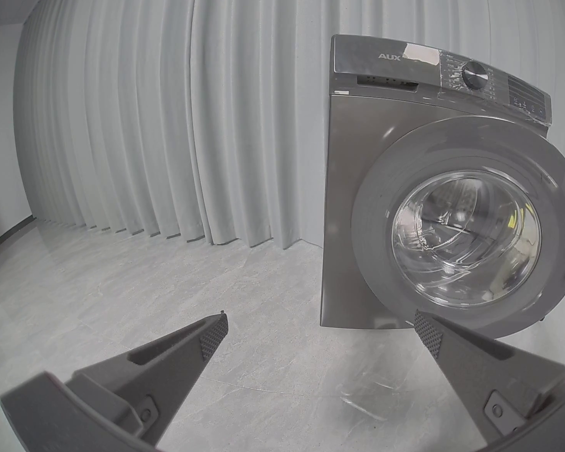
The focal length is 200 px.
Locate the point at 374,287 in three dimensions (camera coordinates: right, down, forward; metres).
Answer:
(0.242, 0.169, 0.492)

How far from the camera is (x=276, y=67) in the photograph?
2.326 feet

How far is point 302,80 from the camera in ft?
2.444

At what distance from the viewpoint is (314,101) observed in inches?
29.85

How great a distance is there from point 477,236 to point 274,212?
0.873 m

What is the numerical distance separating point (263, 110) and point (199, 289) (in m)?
0.862

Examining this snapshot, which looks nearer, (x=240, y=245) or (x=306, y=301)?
(x=306, y=301)

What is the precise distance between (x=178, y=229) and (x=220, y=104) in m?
0.807

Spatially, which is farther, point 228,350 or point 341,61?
point 228,350

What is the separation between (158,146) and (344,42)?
1.082 meters

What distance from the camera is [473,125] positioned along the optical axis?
25.9 cm

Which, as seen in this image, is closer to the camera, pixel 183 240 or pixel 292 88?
pixel 292 88

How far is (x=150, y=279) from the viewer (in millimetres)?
950

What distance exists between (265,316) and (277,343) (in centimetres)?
12.5

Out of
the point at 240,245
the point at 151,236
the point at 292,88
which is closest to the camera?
the point at 292,88

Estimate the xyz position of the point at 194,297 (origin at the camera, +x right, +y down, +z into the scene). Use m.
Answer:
(-0.391, 0.314, 0.842)

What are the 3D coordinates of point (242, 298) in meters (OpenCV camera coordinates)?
(-0.172, 0.305, 0.835)

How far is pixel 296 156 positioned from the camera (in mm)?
930

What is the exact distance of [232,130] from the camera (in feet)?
2.867

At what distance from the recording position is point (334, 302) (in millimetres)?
584

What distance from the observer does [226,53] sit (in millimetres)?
720

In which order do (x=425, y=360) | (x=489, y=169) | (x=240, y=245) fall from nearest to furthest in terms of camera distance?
(x=489, y=169) < (x=425, y=360) < (x=240, y=245)

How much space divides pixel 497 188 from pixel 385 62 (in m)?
0.390
